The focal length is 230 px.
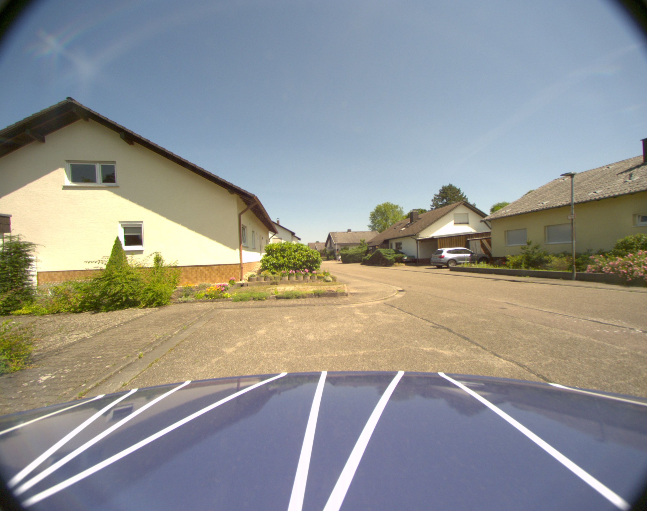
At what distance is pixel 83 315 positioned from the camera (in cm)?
664

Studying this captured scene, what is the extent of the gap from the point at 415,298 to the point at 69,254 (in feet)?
47.9

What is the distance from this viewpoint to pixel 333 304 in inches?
311

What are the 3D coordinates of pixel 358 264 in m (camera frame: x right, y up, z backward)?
(5.16, -0.92, -34.89)

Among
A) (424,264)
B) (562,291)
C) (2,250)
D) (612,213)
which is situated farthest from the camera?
(424,264)

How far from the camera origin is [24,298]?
6831 millimetres

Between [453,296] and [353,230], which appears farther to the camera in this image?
[353,230]

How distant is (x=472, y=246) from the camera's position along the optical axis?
21629 mm

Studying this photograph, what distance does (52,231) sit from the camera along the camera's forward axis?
963cm

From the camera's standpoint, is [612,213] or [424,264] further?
[424,264]

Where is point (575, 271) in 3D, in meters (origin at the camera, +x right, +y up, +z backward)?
(12.23, -0.65, -11.09)

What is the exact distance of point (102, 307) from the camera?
730cm

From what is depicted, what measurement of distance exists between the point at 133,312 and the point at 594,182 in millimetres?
26642

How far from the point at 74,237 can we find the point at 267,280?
828 centimetres

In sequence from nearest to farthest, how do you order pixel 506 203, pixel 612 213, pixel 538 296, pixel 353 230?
pixel 538 296 → pixel 612 213 → pixel 353 230 → pixel 506 203

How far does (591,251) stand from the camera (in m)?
12.8

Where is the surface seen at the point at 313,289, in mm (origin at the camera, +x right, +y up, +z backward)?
(-554, -1457, -10703)

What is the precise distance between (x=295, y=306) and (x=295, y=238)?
4819cm

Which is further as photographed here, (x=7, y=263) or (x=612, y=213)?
(x=612, y=213)

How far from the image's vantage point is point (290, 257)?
469 inches

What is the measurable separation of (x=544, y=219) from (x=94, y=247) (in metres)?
25.2

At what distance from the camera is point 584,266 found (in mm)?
10884

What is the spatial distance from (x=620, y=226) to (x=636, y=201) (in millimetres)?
1275
